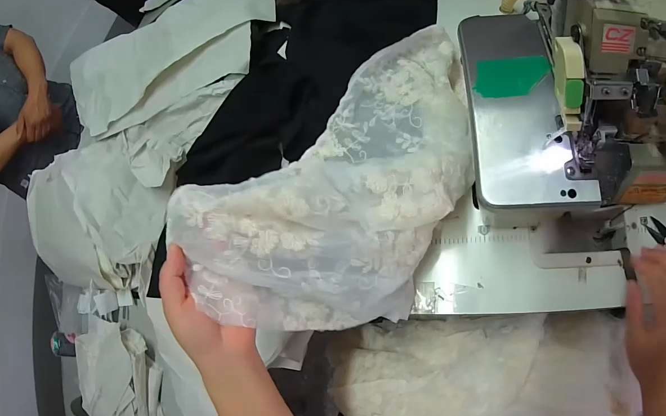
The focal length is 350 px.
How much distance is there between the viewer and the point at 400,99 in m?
0.356

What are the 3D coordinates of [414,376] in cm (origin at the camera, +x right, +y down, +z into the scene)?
(10.1, 21.2, 38.9)

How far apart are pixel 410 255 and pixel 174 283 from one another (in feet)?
0.689

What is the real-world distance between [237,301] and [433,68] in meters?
0.319

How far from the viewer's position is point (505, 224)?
334 millimetres

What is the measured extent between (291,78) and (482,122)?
29.5cm

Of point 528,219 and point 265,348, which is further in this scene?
point 265,348

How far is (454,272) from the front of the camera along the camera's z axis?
34.8cm

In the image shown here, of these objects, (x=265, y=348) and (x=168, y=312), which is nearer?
(x=168, y=312)

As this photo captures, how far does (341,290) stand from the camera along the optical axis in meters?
0.281

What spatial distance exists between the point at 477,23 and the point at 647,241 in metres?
0.305

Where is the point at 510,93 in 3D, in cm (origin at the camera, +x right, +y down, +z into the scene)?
(16.1, -10.9, 27.6)

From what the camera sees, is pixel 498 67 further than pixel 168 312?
Yes

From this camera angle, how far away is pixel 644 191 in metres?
0.240

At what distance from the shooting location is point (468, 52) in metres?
0.303

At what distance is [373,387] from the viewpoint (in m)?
0.399

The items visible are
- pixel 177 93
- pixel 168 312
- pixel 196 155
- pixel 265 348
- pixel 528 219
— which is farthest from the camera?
pixel 177 93

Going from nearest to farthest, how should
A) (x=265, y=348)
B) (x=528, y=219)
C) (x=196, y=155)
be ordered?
(x=528, y=219)
(x=265, y=348)
(x=196, y=155)

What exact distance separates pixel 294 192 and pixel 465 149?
0.170 metres

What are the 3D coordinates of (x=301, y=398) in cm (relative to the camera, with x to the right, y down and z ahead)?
(-12.6, 68.9, 111.7)

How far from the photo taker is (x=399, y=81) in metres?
0.369

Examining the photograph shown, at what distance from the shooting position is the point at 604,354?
315 mm

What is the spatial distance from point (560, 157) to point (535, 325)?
9.29 inches
